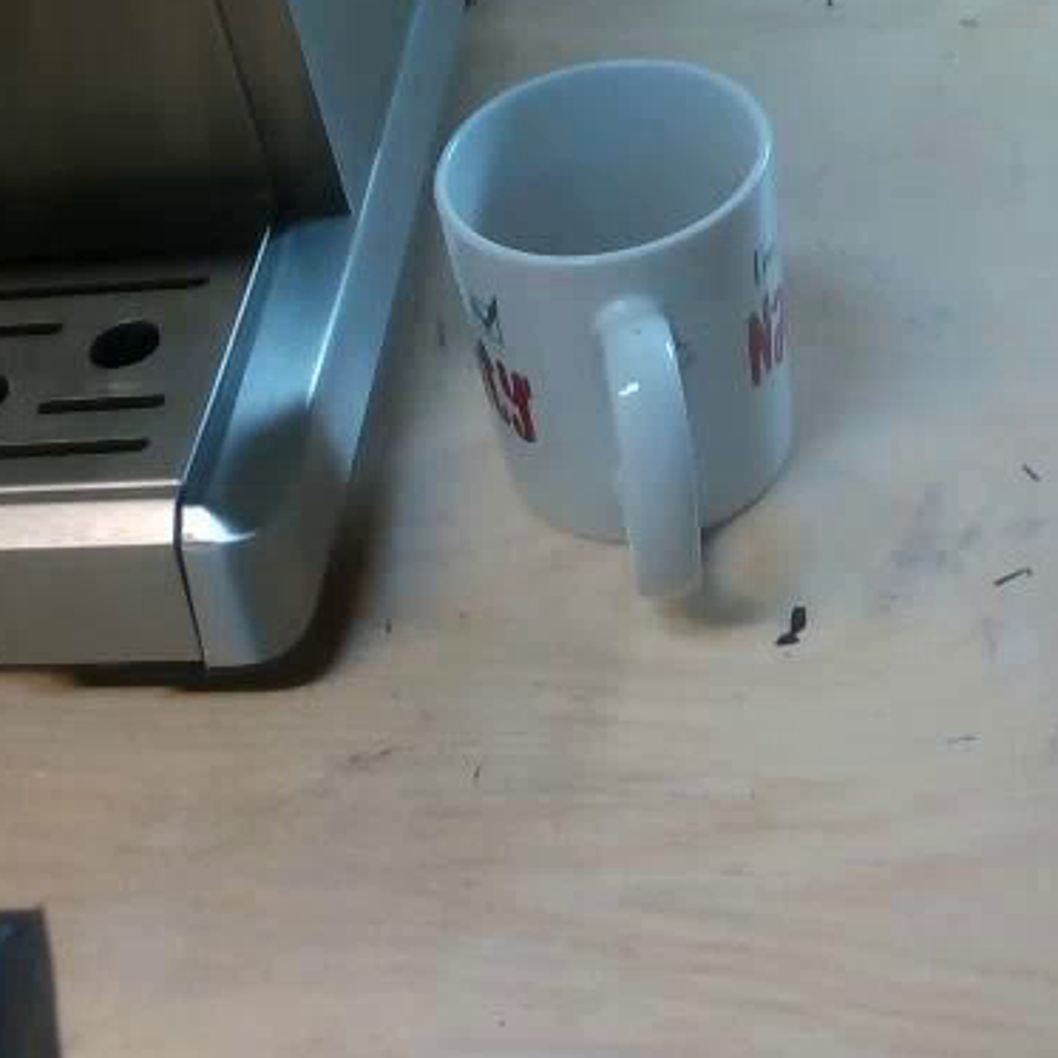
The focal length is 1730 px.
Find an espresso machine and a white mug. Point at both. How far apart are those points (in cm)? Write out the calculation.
Espresso machine: at (21, 191), depth ~ 49.9 cm
White mug: at (605, 191), depth ~ 46.0 cm
Difference across the image ~ 16.6 cm
Depth difference = 49.9 - 46.0 = 3.9 cm
Distance = sqrt(difference across the image**2 + depth difference**2) = sqrt(16.6**2 + 3.9**2) = 17.1 cm
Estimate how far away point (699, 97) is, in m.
0.43
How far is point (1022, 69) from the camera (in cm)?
57.3
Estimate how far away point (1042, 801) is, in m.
0.39
